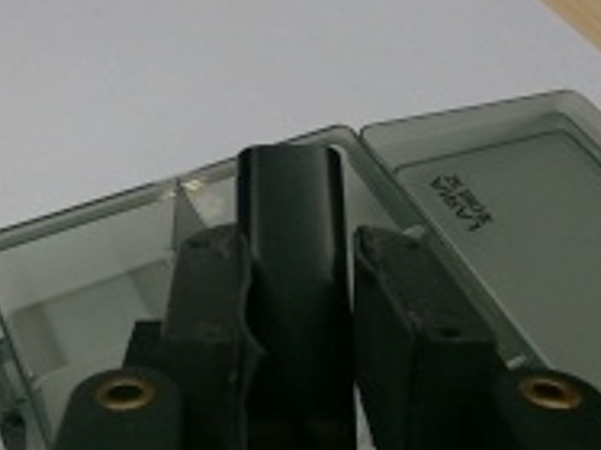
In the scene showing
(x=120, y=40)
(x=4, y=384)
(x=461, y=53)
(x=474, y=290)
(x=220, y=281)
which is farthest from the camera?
(x=461, y=53)

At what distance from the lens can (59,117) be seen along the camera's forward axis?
27.8 centimetres

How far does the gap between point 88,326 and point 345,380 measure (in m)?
0.158

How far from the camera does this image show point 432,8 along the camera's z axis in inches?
14.64

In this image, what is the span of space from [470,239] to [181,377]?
0.677 feet

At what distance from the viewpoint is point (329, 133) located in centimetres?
24.6

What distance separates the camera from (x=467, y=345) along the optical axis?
72 mm

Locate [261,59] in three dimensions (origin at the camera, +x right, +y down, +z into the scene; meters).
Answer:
(-0.018, -0.076, 0.323)

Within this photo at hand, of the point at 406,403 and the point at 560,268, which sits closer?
the point at 406,403

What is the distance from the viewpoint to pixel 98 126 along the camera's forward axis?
0.914 feet

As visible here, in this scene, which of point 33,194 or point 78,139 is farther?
point 78,139

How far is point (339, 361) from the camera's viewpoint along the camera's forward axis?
0.284ft

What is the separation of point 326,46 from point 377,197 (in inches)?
4.87

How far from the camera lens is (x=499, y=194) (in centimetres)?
28.2

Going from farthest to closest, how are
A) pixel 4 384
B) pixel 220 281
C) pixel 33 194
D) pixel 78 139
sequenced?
pixel 78 139
pixel 33 194
pixel 4 384
pixel 220 281

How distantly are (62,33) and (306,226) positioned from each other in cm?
25.5

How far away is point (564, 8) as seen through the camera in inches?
15.85

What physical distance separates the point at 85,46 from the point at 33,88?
1.35 inches

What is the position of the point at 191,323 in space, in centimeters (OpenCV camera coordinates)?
(-1.2, 1.1, 7.4)

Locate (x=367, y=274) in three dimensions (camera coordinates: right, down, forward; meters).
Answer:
(0.008, 0.006, 0.087)

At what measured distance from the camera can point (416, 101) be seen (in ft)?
1.068

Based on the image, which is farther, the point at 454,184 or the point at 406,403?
the point at 454,184
